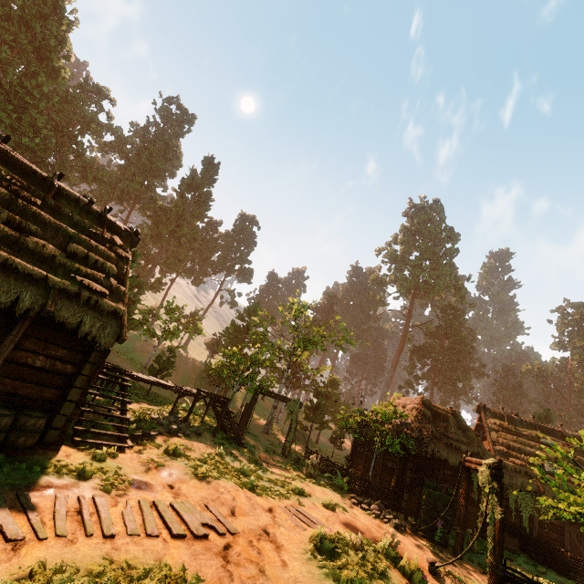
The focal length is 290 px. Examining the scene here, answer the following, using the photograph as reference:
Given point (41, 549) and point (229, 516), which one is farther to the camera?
point (229, 516)

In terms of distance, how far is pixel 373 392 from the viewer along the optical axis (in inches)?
2544

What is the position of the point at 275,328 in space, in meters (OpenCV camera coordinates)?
(-4.16, 8.88, 71.94)

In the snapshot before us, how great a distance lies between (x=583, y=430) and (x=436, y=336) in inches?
2004

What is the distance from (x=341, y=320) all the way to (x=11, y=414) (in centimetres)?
6170

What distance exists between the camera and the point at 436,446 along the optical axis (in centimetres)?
1639

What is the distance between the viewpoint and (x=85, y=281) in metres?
9.02

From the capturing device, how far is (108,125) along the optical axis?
144 ft

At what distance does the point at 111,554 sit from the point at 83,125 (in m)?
48.1

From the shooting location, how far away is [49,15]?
88.6 feet

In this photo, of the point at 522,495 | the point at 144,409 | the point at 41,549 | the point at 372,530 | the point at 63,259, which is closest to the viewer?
the point at 41,549

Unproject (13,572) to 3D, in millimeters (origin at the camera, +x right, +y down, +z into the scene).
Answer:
(-3711, 3735, 3887)

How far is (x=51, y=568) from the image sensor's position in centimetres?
406

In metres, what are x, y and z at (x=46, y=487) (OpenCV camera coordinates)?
(-5.13, 4.10, 6.11)

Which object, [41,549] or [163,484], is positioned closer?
[41,549]

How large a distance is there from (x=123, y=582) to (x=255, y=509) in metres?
4.62

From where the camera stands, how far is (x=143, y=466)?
892 cm

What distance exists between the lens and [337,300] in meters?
62.0

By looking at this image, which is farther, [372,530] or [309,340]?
[309,340]

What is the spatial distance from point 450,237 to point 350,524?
6121 centimetres

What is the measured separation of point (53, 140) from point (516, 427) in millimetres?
49752

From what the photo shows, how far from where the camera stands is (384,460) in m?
18.0

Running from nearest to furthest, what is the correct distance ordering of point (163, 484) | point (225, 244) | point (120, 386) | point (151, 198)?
point (163, 484)
point (120, 386)
point (151, 198)
point (225, 244)
